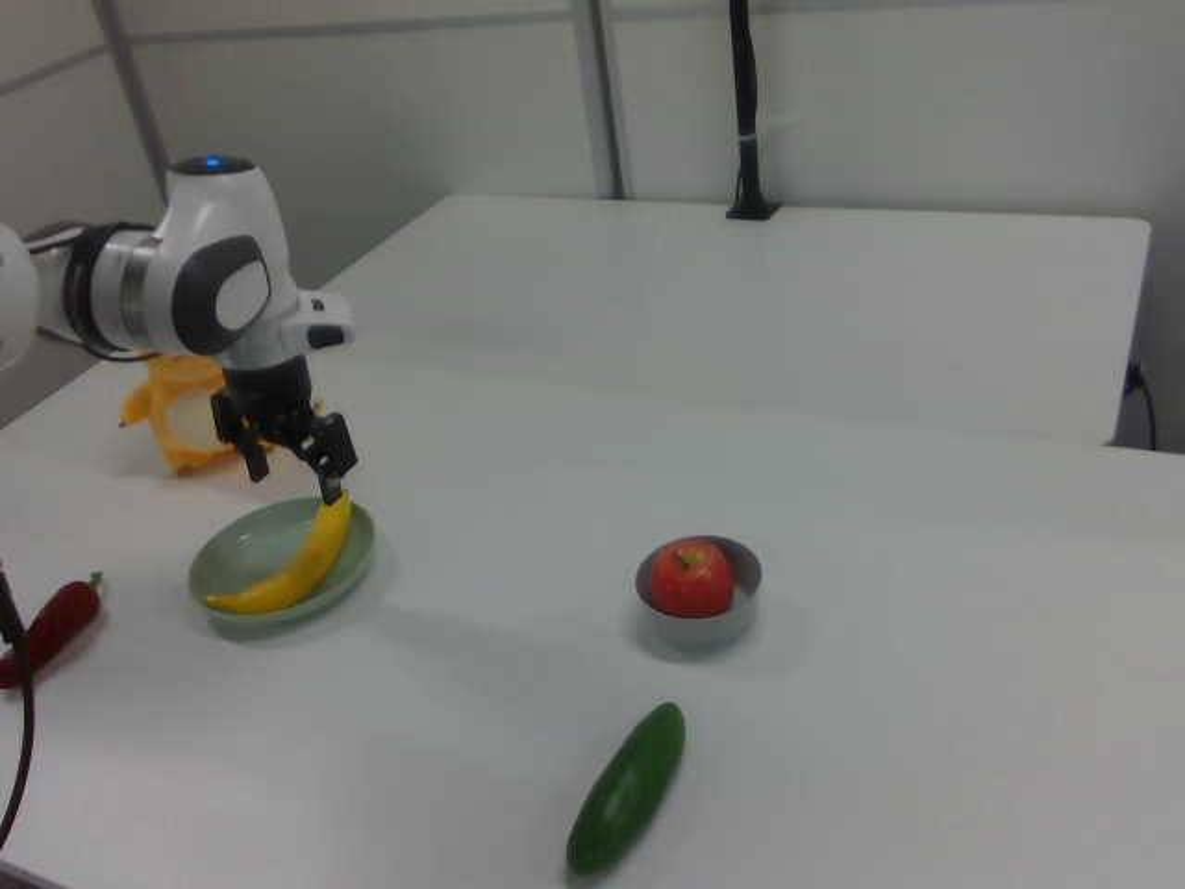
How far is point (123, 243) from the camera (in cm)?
88.2
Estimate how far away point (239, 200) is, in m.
0.915
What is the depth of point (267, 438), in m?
1.091
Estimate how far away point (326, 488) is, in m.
1.098
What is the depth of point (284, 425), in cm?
106.6
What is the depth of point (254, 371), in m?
1.021
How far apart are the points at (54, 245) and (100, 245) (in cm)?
3.6
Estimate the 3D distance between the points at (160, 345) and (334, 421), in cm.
20.3
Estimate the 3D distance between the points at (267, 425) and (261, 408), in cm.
5.0
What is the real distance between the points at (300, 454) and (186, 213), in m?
0.267
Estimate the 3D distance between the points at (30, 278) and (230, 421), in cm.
43.5
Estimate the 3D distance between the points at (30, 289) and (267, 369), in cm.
34.3
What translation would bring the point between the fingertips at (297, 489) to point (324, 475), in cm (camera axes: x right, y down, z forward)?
4.2, -1.7, -5.7
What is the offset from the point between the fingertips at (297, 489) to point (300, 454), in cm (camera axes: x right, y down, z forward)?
2.1, -3.6, -6.6
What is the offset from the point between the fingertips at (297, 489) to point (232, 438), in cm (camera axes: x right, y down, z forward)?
-6.2, -5.2, -1.2
